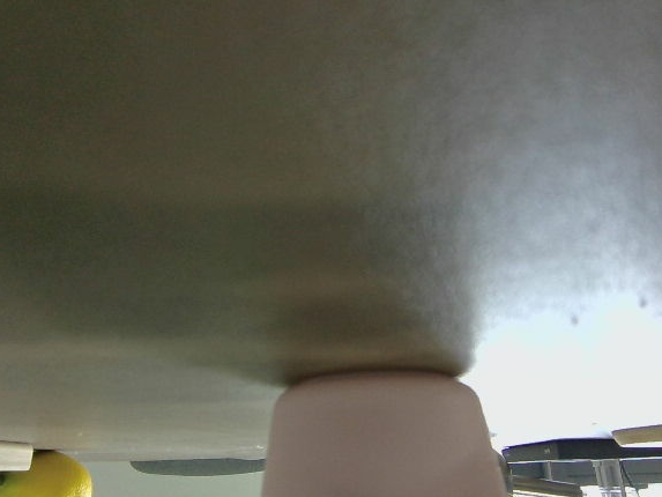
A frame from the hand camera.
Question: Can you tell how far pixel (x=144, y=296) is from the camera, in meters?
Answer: about 0.071 m

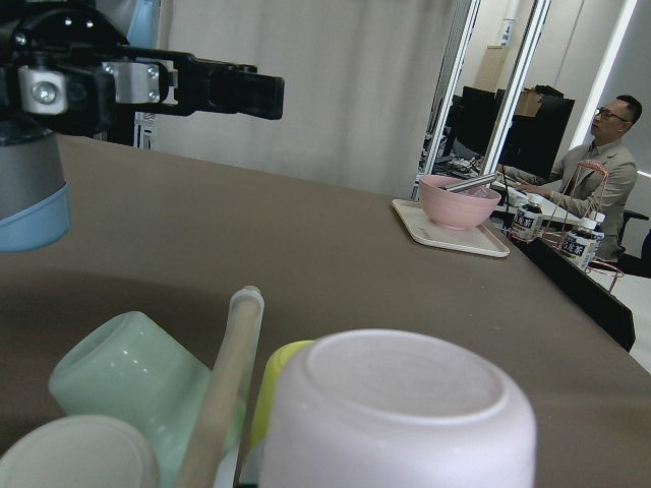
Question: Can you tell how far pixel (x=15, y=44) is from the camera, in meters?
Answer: about 0.232 m

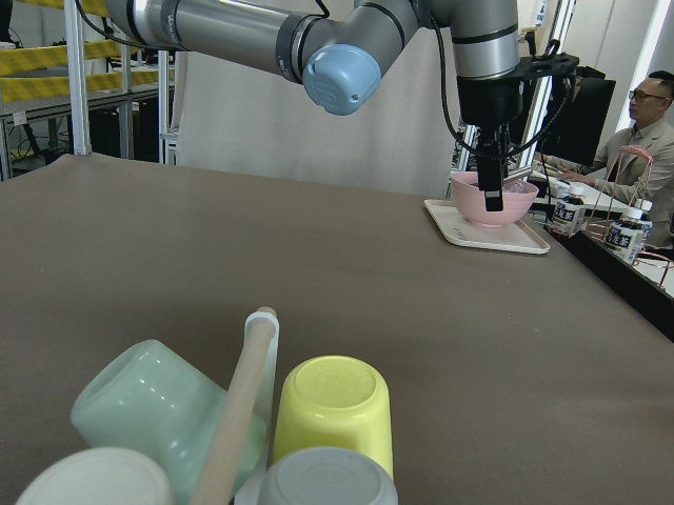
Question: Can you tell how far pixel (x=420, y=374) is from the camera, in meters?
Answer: about 0.557 m

